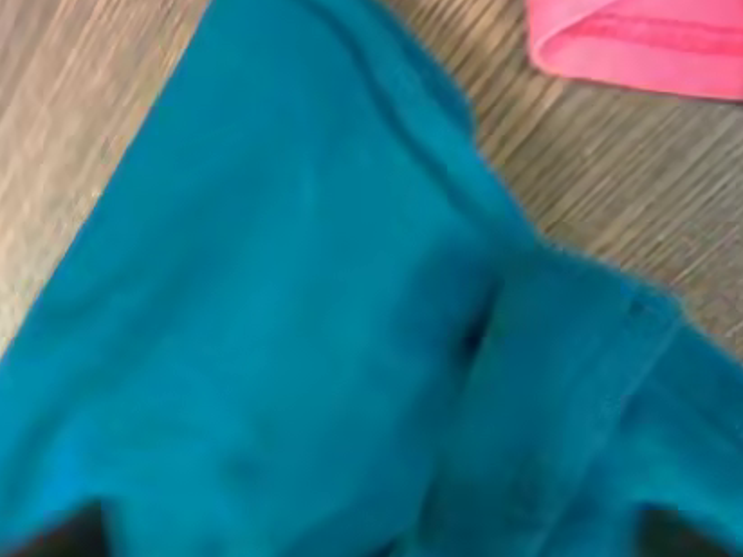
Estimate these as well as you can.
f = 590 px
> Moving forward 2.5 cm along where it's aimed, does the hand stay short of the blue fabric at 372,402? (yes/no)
yes
